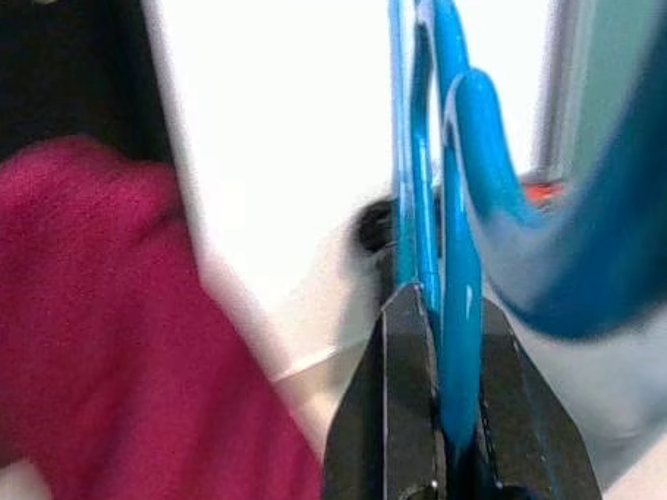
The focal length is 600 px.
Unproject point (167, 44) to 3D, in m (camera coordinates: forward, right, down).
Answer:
(0.825, -0.225, -0.281)

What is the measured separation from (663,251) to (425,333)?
1.38 inches

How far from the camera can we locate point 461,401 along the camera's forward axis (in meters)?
0.069

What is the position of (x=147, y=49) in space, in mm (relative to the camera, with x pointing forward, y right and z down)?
(814, -249, -271)

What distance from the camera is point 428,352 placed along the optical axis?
0.254 ft

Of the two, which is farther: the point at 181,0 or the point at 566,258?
the point at 181,0

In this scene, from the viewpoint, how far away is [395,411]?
0.229ft

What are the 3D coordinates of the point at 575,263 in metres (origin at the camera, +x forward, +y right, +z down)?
(0.055, 0.023, 0.001)

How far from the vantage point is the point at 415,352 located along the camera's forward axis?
7.8 cm

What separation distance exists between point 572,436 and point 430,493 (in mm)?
20

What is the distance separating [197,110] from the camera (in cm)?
87.6

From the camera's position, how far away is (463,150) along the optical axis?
0.069 meters

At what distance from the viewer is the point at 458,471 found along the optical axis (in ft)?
0.226

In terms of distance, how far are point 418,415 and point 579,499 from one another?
0.019 meters

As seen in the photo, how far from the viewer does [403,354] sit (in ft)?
0.255

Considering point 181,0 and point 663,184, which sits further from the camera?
point 181,0

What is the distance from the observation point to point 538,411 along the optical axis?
2.83 inches

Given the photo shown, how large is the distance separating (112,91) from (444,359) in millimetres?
849

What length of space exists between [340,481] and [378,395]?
1.1cm
